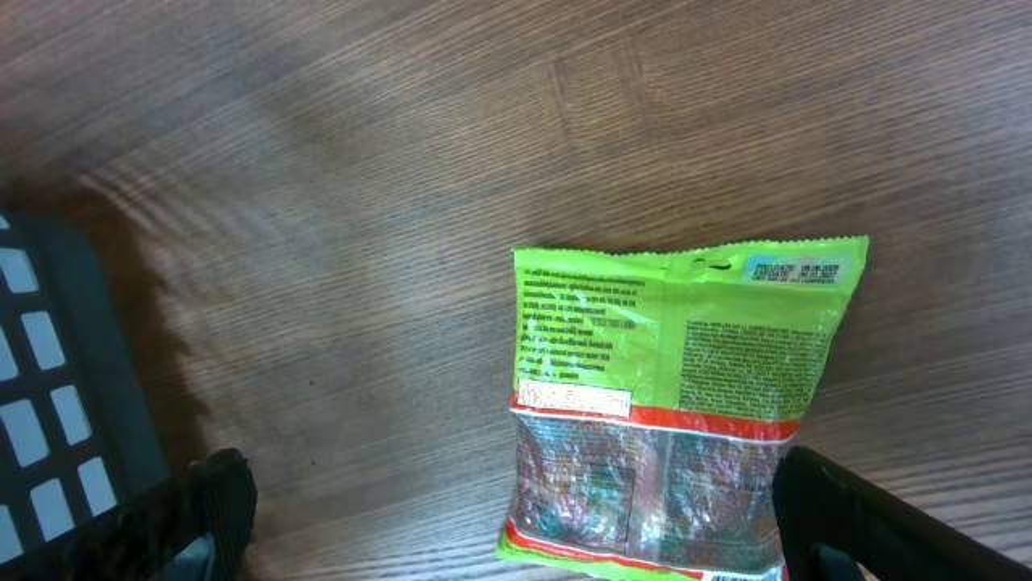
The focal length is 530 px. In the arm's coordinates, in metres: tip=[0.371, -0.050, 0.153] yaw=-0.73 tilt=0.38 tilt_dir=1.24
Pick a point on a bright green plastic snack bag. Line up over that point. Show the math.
Bright green plastic snack bag: at (671, 341)
Spot straight below the gripper: (563, 338)
Offset right in the picture ≈ 0.046 m
Offset up in the picture ≈ 0.001 m
Picture right, in the arm's axes = (cos(yaw), sin(yaw)) = (cos(-0.73), sin(-0.73)) = (0.745, -0.667)
Picture up, in the arm's axes = (-sin(yaw), cos(yaw)) = (0.667, 0.745)
Move = offset right × picture right + offset up × picture up = 0.046 × (0.745, -0.667) + 0.001 × (0.667, 0.745) = (0.035, -0.030) m
New position = tip + move = (0.371, -0.050) + (0.035, -0.030) = (0.406, -0.080) m
Length of the move = √(0.035² + (-0.030)²) = 0.046 m
Lined up already (within 0.02 m)? 0.046 ≥ 0.02, so no
